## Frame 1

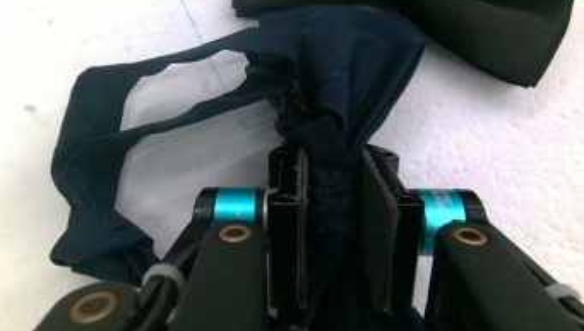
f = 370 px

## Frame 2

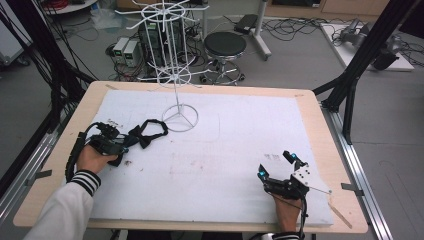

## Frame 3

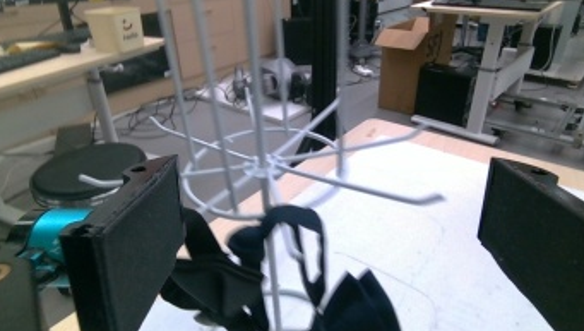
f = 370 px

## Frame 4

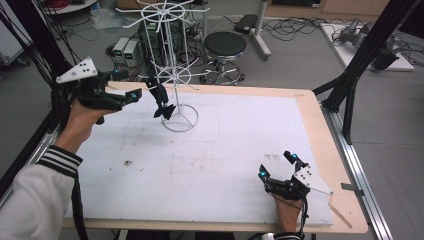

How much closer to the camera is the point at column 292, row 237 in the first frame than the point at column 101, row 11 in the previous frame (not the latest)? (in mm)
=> 1288 mm
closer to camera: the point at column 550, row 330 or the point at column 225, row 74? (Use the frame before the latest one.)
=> the point at column 550, row 330
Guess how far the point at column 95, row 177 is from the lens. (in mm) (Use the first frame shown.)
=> 94 mm
